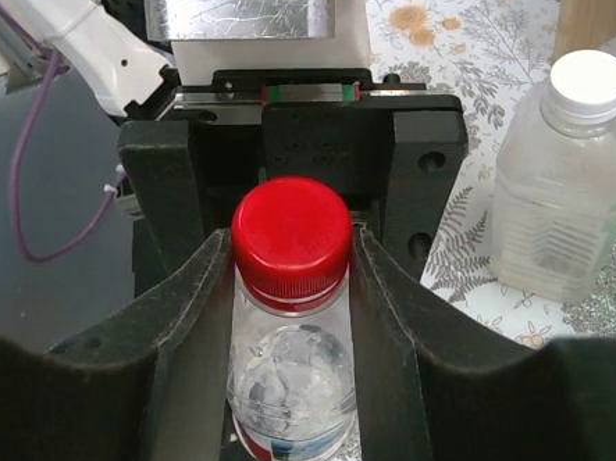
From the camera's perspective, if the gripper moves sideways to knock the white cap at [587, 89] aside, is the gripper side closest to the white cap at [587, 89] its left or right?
right
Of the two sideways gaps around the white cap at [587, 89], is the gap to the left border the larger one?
yes
